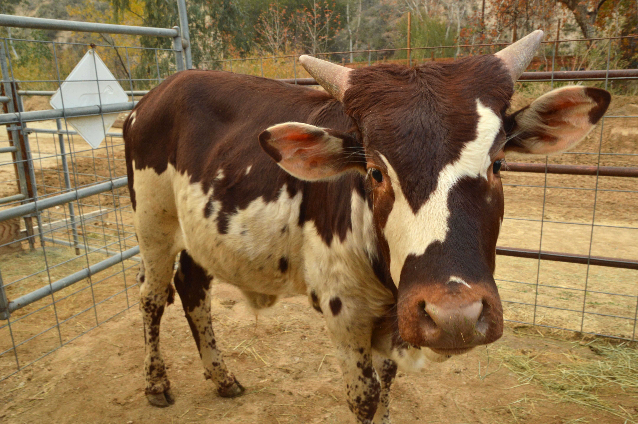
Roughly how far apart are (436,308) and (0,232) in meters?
6.06

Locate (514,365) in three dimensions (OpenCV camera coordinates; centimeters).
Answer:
(151, 119, 355)

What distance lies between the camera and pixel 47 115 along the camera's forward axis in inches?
144

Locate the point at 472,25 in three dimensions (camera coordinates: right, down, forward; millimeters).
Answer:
(6044, -7377, 18159)

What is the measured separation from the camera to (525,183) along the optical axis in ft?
28.3

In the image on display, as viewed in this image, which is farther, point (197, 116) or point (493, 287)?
point (197, 116)

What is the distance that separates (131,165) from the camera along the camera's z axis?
3305 millimetres

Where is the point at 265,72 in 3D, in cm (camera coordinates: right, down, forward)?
(-152, -400, 1321)

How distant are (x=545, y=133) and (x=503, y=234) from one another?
4563 mm

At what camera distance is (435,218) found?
1.53m

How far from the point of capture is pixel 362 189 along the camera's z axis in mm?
2155

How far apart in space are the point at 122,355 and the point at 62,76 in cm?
1877

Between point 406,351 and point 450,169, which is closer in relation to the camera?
point 450,169

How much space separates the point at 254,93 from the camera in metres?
2.83

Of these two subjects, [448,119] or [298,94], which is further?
[298,94]

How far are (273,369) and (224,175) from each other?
1.79 metres

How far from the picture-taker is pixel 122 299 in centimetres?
483

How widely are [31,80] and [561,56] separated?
35.5 feet

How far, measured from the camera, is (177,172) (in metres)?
2.93

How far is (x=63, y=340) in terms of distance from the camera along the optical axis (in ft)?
13.5

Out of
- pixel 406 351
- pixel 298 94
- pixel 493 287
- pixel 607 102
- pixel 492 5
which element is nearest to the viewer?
pixel 493 287

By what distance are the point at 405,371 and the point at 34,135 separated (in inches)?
592

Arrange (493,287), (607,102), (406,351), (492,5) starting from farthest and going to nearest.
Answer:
(492,5) > (406,351) > (607,102) > (493,287)
